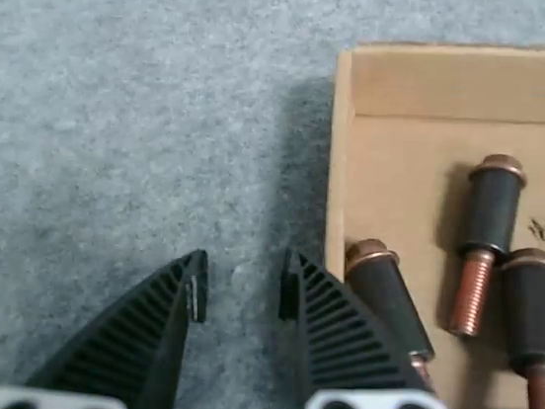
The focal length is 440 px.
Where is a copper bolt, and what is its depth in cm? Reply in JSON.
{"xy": [480, 260], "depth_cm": 16.1}
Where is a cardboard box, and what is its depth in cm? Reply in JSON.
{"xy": [423, 110], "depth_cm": 20.6}
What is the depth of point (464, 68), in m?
0.185
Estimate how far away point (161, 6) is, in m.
0.288
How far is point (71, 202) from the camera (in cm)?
20.6
